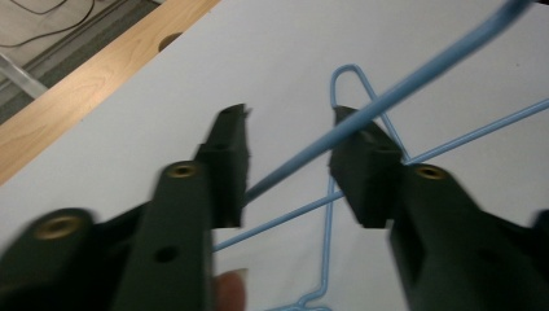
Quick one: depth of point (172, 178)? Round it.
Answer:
8cm
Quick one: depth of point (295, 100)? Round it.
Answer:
27cm
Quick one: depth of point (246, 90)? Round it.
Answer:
29cm
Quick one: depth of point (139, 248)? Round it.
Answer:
6cm
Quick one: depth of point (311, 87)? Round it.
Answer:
28cm
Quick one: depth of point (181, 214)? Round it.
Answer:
6cm
